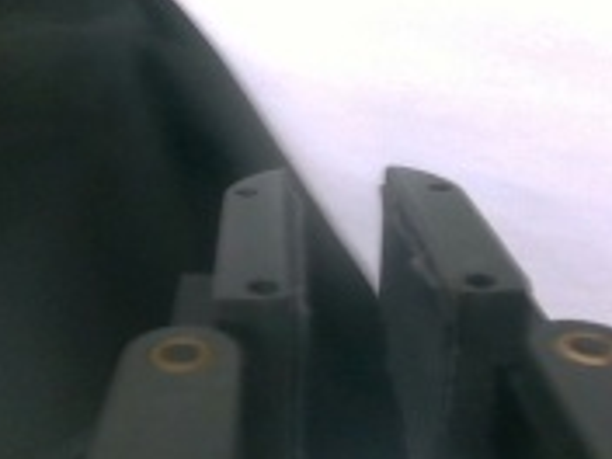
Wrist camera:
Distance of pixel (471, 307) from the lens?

0.076 m

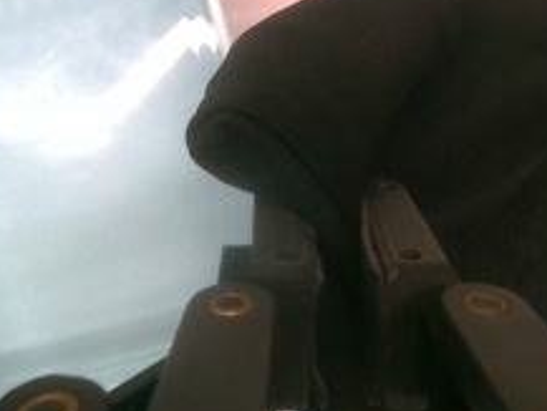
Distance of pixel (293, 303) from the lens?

0.082 m

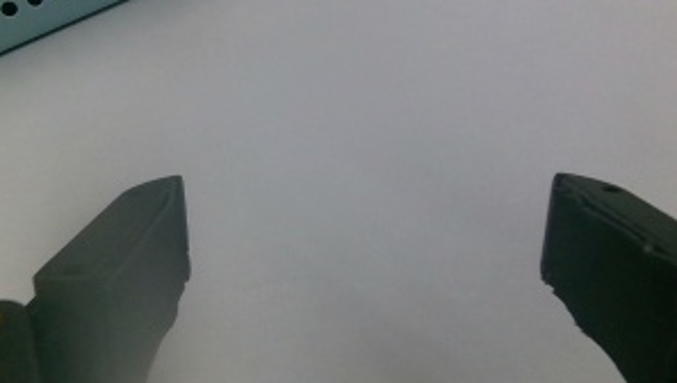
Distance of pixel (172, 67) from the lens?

0.262 m

